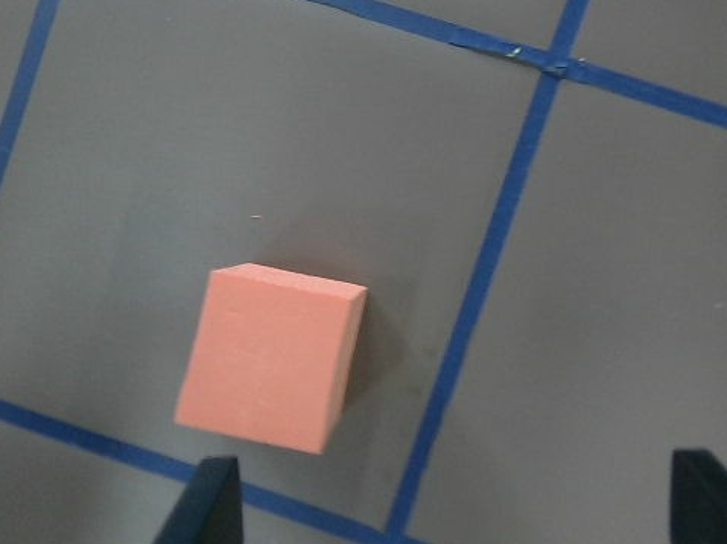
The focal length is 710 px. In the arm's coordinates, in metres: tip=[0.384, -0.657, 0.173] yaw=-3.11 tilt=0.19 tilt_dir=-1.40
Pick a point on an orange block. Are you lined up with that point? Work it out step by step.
Orange block: pixel (279, 330)
Spot straight below the gripper: (439, 369)
Error right in the picture ~ -0.062 m
Error up in the picture ~ 0.024 m
Picture right, in the arm's axes = (cos(yaw), sin(yaw)) = (cos(-3.11), sin(-3.11)) = (-1.000, -0.032)
Picture up, in the arm's axes = (-sin(yaw), cos(yaw)) = (0.032, -1.000)
Move = error right * picture right + error up * picture up = -0.062 * (-1.000, -0.032) + 0.024 * (0.032, -1.000) = (0.063, -0.022) m
New position = tip + move = (0.384, -0.657) + (0.063, -0.022) = (0.447, -0.679) m
Length of the move = sqrt(0.063**2 + (-0.022)**2) = 0.067 m
Lined up (within 0.02 m)? 0.067 >= 0.02, so no
